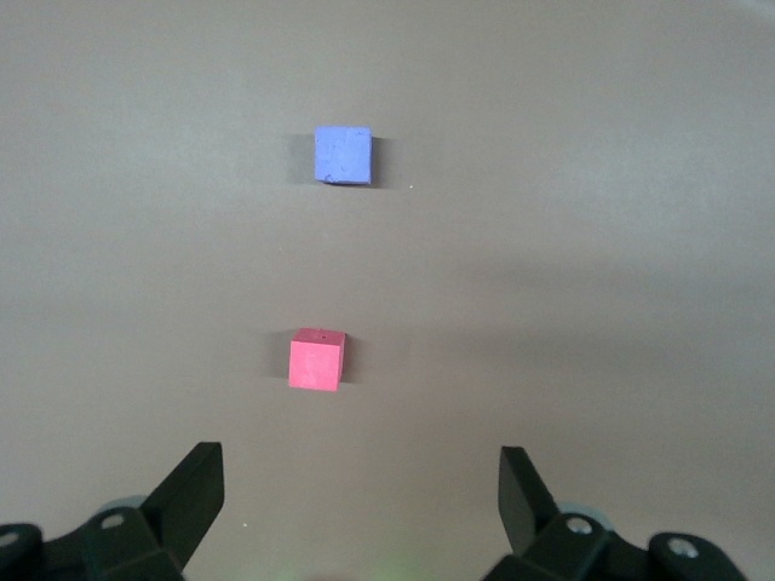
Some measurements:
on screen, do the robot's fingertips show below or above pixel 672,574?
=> Above.
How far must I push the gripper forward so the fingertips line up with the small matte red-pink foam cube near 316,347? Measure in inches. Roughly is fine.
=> 16
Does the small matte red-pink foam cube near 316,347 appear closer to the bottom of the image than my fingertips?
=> No.
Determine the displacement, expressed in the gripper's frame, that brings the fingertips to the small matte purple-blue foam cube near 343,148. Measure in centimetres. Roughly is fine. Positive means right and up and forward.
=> (-4, 19, 37)
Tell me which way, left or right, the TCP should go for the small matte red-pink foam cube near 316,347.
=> left
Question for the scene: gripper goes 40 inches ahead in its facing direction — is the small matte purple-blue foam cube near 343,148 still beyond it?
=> No.
